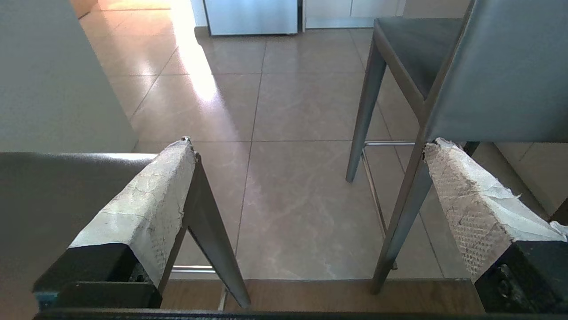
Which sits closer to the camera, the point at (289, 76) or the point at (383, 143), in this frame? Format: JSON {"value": "point at (383, 143)"}
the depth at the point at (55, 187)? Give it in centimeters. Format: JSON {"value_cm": 33.0}
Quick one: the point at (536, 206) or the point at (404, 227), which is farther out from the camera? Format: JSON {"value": "point at (536, 206)"}
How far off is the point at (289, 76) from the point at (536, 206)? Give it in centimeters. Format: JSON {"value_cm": 128.9}
